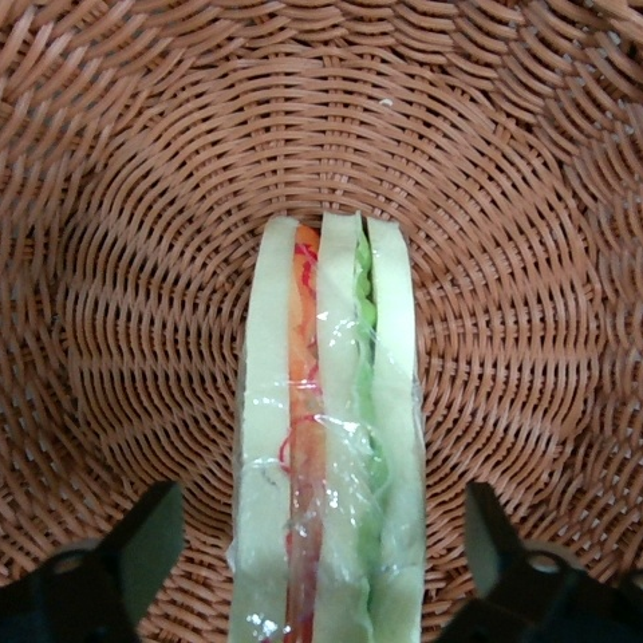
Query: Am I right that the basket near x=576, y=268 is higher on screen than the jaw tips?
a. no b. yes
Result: b
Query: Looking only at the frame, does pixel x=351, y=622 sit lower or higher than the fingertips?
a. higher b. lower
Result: b
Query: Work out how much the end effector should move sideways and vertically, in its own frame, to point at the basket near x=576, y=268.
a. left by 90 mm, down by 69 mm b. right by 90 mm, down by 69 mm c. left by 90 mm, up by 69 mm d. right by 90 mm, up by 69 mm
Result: d
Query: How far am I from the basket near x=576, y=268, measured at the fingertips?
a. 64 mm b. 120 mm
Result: b
